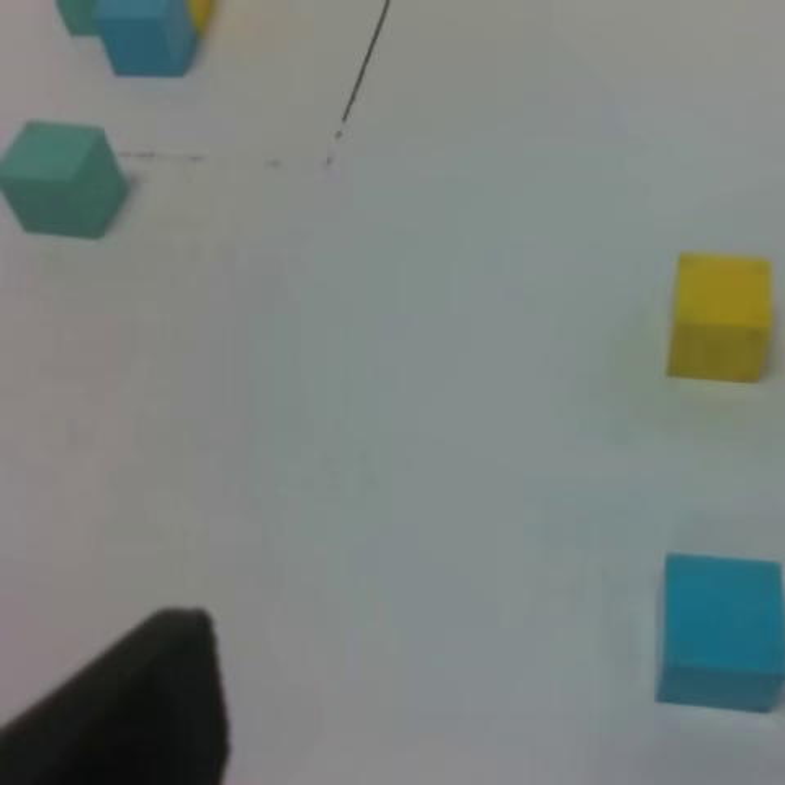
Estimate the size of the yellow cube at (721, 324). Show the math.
Physical size ≈ 5.4 cm
Endpoints: (716, 378), (729, 255)
Size in pixels = sqrt((729 - 716)^2 + (378 - 255)^2) = 124 px
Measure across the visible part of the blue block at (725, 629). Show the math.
Physical size ≈ 4.9 cm
Endpoints: (721, 707), (730, 560)
Size in pixels = sqrt((730 - 721)^2 + (707 - 560)^2) = 147 px
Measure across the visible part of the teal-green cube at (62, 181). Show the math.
Physical size ≈ 5.3 cm
Endpoints: (58, 233), (68, 124)
Size in pixels = sqrt((68 - 58)^2 + (233 - 124)^2) = 109 px
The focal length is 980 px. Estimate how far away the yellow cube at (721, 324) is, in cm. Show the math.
Distance from the camera = focal length * physical size / size in pixels = 980 * 5.4 / 124 = 42.7 cm
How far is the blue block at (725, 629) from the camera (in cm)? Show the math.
Distance from the camera = focal length * physical size / size in pixels = 980 * 4.9 / 147 = 32.7 cm
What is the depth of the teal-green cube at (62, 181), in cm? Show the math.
Distance from the camera = focal length * physical size / size in pixels = 980 * 5.3 / 109 = 47.7 cm
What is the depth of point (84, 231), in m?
0.487
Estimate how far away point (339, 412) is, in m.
0.422
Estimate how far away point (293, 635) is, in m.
0.358
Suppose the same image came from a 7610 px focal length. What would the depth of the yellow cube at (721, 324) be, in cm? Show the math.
Distance from the camera = focal length * physical size / size in pixels = 7610 * 5.4 / 124 = 331.4 cm
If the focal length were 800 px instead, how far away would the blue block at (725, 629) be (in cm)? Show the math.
Distance from the camera = focal length * physical size / size in pixels = 800 * 4.9 / 147 = 26.7 cm
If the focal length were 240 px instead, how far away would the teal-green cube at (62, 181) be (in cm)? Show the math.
Distance from the camera = focal length * physical size / size in pixels = 240 * 5.3 / 109 = 11.7 cm
